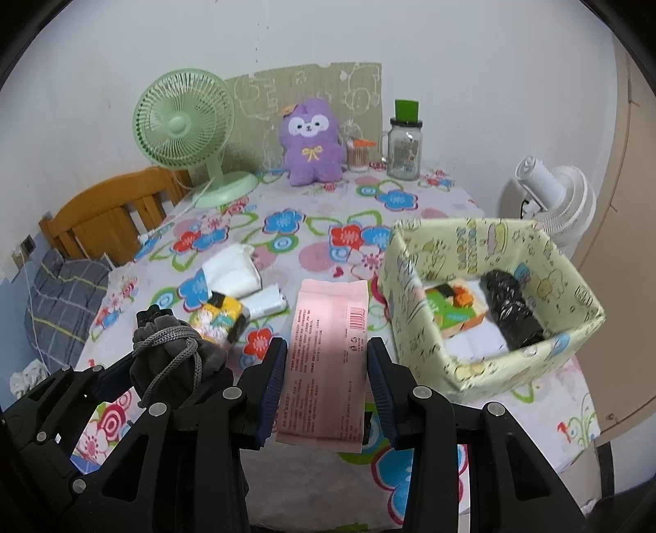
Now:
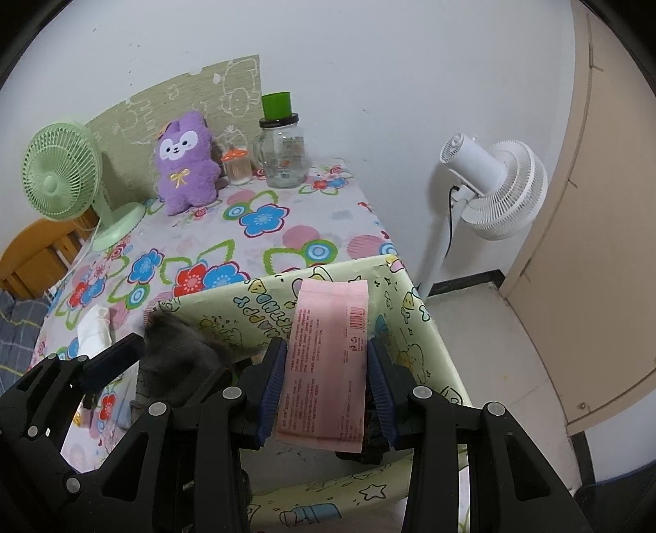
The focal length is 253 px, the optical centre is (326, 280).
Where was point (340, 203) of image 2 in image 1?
[455, 198]
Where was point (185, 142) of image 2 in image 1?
[317, 124]
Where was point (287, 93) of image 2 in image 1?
[415, 102]
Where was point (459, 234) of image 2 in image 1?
hidden
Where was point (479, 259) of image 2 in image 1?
hidden
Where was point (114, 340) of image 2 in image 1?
[261, 279]
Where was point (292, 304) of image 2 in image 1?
[484, 242]
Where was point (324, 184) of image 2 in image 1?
[436, 182]
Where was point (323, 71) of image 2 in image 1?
[431, 88]
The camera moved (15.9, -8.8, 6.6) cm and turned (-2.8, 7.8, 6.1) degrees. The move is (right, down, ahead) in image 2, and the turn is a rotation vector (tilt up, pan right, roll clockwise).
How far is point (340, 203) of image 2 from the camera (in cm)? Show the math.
Match in image 1: (455, 198)
Lens distortion: too large to triangulate
Depth ≈ 41.2 cm
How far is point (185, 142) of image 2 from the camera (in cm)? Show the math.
Match in image 1: (317, 124)
Lens distortion: too large to triangulate
Depth ≈ 39.2 cm
